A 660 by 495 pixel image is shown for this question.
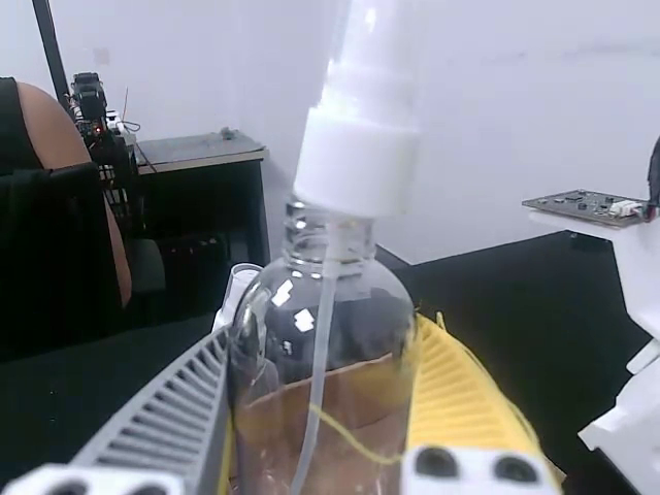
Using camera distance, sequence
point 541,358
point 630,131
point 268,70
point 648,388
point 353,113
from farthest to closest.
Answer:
point 268,70 > point 630,131 > point 541,358 > point 648,388 > point 353,113

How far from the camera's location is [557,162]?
2.993 feet

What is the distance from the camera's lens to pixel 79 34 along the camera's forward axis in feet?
5.623

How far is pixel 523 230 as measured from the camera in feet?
3.345

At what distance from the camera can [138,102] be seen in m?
1.811

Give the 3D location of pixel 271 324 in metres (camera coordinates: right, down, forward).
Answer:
(-0.010, 0.017, 0.097)

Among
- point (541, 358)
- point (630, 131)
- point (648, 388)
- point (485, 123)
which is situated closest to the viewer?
point (648, 388)

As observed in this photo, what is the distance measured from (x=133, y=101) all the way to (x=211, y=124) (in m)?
0.303

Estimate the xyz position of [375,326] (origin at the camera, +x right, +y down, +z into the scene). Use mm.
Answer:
(12, 17, 96)

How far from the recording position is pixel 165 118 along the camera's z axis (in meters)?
1.836

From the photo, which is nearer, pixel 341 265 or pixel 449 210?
pixel 341 265

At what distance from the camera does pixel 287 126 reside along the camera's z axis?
1.775 meters

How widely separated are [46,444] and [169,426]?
31.8 cm

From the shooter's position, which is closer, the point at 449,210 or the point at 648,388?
the point at 648,388

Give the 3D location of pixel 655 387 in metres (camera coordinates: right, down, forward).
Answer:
(0.117, 0.051, 0.162)

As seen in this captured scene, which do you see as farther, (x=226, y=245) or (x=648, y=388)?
(x=226, y=245)

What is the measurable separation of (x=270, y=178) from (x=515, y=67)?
3.517ft

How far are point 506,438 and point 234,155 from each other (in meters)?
1.590

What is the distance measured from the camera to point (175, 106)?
1.825 meters

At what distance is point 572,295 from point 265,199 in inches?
58.05

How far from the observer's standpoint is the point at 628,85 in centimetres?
76.8

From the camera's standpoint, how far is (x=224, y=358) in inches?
4.13

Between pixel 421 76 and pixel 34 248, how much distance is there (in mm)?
980
